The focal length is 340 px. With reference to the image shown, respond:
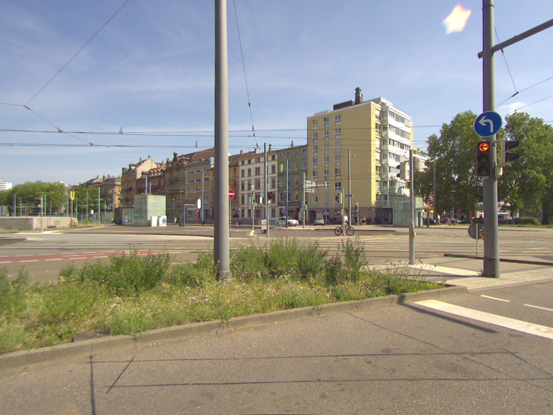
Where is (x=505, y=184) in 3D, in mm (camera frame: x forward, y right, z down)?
(59607, 40536, -3841)

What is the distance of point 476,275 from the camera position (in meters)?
7.90

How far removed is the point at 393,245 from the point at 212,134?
38.9 feet

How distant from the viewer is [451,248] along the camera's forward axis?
14.4 m

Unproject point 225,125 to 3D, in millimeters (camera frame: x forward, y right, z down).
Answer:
(6328, -947, -1452)

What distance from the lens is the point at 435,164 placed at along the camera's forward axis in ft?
209

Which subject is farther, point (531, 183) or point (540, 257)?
point (531, 183)

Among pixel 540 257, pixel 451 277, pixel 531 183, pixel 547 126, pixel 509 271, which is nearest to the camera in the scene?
pixel 451 277

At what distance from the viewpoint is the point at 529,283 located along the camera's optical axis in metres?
7.07

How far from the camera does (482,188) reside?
207 ft

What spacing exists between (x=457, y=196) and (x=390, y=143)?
16253mm

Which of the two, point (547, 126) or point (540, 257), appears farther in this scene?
point (547, 126)

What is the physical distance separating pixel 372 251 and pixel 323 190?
59780 mm

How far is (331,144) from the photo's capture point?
7131 centimetres

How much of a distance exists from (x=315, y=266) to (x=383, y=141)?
64.8 meters

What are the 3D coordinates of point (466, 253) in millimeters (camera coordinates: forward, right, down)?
(12164, 6849, 1586)

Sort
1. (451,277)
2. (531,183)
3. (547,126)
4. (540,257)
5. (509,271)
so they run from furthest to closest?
(547,126) → (531,183) → (540,257) → (509,271) → (451,277)

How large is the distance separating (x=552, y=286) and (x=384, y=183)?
63.3 meters

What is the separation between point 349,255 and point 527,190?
2581 inches

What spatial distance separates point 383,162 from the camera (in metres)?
68.1

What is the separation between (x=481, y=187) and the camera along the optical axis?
6873cm

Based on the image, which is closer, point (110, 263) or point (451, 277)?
point (110, 263)

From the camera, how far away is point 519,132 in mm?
59408
